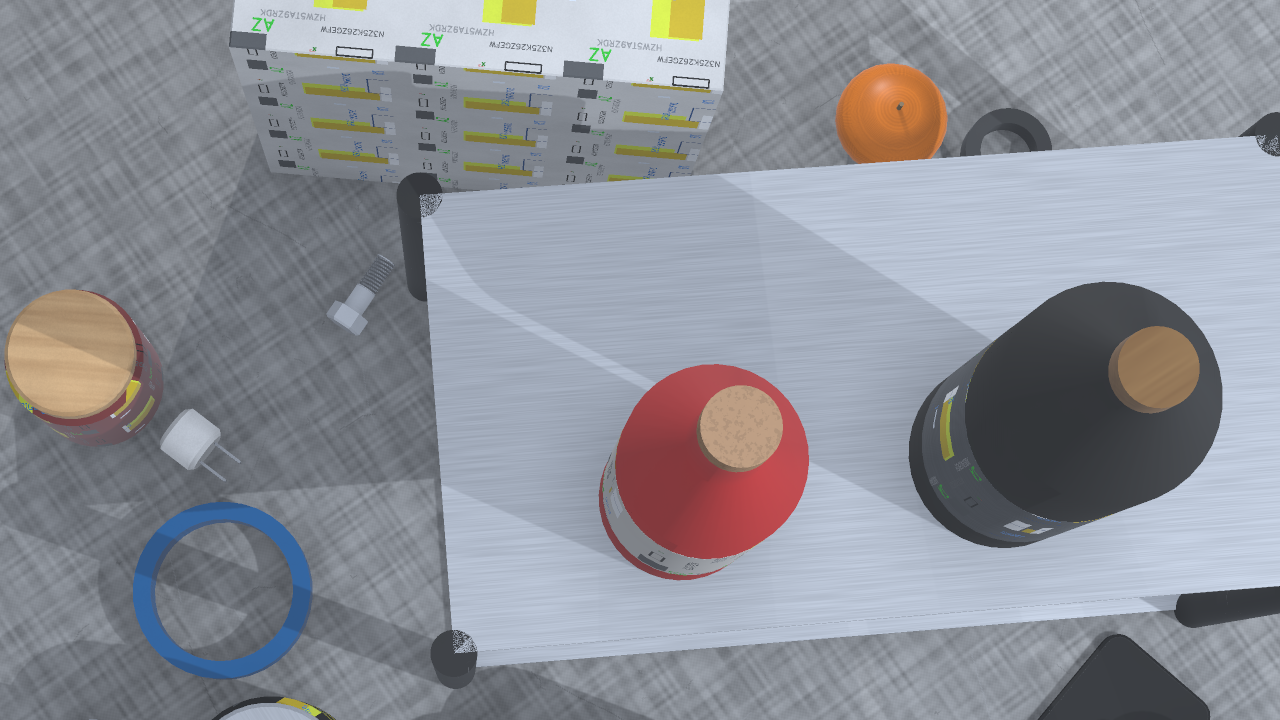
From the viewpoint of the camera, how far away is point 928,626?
1602 millimetres

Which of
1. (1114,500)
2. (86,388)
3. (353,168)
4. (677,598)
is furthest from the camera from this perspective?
(353,168)

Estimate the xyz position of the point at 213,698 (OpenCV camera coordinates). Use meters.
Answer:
(-0.231, 0.183, 1.579)

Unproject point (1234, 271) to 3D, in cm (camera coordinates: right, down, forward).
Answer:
(28.1, -4.2, 138.1)

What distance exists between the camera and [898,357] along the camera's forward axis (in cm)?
136.5

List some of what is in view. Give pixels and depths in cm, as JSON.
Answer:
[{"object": "jar", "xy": [83, 367], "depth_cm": 147.1}, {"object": "bottle", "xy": [703, 472], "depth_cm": 110.0}]

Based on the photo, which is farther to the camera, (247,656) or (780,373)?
(247,656)

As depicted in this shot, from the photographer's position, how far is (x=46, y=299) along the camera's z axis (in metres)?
1.474

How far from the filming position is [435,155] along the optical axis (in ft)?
5.045

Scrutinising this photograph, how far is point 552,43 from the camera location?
1339 mm

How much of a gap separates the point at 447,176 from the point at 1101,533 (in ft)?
1.426

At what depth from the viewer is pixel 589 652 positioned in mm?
1589

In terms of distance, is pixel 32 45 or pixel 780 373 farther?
pixel 32 45

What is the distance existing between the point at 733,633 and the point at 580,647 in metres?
0.084

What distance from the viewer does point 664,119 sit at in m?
1.410

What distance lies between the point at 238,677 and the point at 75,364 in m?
0.207

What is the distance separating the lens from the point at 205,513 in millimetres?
1568

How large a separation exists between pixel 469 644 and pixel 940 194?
30.6cm
